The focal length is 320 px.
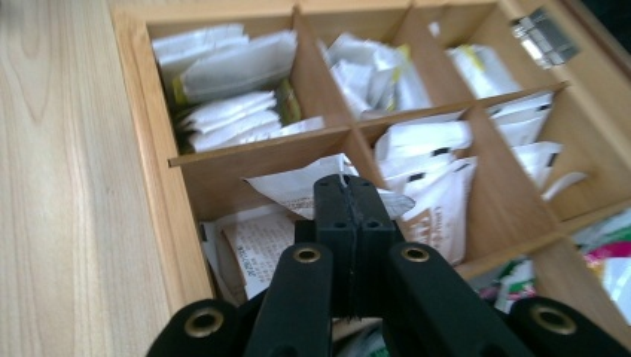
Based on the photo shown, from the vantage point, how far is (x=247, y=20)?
0.15 metres

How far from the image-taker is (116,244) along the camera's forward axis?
0.16 meters

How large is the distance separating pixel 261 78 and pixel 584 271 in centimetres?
16.6

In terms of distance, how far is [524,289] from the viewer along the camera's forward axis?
0.458 feet

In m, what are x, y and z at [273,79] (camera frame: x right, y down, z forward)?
(-0.022, -0.052, 0.170)

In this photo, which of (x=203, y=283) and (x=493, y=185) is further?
(x=493, y=185)

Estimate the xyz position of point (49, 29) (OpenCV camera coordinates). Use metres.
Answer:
(-0.172, -0.097, 0.209)

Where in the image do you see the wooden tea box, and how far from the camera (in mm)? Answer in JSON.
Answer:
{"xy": [159, 194], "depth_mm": 105}

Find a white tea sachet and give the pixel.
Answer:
(298, 185)

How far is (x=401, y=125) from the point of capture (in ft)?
0.47

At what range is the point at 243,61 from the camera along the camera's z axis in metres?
0.15

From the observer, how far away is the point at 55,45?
0.20m

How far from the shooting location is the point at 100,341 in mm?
145

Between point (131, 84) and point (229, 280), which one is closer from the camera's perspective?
point (131, 84)

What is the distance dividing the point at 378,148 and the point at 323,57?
4.8 cm

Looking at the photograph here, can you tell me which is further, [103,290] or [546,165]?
[546,165]

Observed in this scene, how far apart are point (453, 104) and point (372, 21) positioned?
6.7 cm

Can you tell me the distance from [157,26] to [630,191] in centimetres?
24.0

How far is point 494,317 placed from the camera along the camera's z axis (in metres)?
0.05
